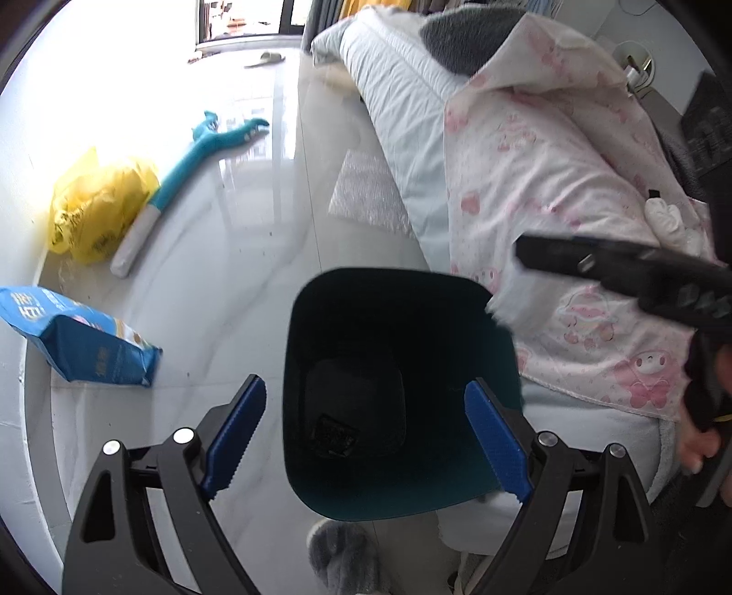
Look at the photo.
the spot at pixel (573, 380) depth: 188 millimetres
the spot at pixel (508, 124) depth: 241 millimetres
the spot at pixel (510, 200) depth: 248 millimetres
